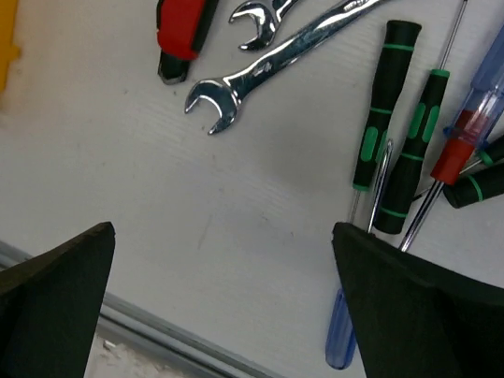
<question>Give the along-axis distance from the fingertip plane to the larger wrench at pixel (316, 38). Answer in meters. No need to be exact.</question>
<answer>0.12 m</answer>
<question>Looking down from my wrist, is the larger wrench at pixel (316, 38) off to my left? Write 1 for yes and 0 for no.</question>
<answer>0</answer>
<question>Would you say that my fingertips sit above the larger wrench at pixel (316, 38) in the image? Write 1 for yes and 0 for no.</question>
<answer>0</answer>
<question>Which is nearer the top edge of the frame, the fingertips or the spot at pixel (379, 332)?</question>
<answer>the fingertips</answer>
